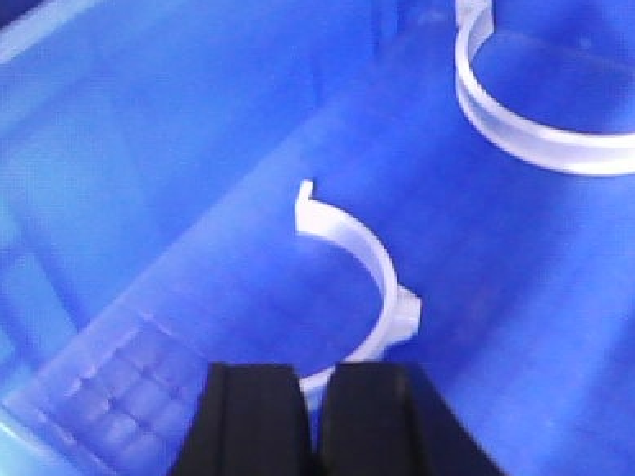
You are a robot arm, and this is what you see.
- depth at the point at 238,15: 40.8 centimetres
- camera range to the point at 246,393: 10.4 centimetres
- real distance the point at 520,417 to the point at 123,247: 21.1 centimetres
